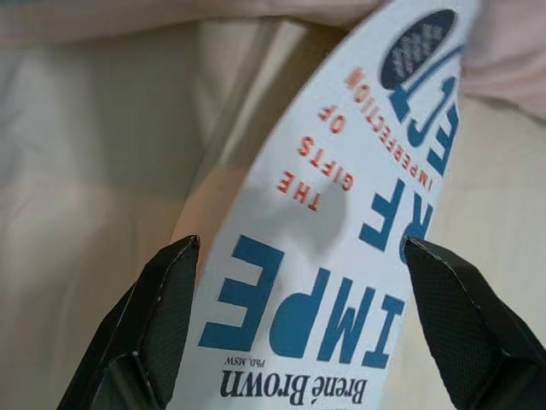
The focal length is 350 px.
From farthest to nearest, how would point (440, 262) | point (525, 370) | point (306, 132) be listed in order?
point (306, 132) > point (440, 262) > point (525, 370)

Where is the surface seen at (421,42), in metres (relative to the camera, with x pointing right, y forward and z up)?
(0.071, 0.162, 0.076)

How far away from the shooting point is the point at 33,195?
5.34 inches

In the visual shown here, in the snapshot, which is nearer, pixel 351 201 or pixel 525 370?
pixel 525 370

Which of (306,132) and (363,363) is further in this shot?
(363,363)

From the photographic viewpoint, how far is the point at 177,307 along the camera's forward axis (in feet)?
0.282

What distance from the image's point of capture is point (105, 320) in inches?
2.88

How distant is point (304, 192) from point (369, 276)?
6.2cm

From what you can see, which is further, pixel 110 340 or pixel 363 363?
pixel 363 363

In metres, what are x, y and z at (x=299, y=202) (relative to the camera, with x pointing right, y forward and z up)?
(0.011, 0.138, 0.000)

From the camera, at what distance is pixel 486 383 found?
71 mm

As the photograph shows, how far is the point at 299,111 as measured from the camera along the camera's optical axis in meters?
0.131

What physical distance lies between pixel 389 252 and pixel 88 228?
14.2 centimetres

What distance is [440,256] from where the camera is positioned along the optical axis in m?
0.094

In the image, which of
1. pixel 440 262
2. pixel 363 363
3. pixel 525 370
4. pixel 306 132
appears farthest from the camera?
pixel 363 363

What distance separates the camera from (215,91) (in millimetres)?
170

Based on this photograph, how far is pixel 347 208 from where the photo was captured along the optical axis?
155 millimetres

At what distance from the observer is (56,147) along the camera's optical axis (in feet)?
0.461

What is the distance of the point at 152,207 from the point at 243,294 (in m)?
0.062

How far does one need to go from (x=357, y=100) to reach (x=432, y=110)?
66mm

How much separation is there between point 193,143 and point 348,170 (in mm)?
75

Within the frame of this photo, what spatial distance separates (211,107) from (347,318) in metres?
0.121

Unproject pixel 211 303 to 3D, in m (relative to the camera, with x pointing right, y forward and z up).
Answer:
(-0.021, 0.116, -0.034)
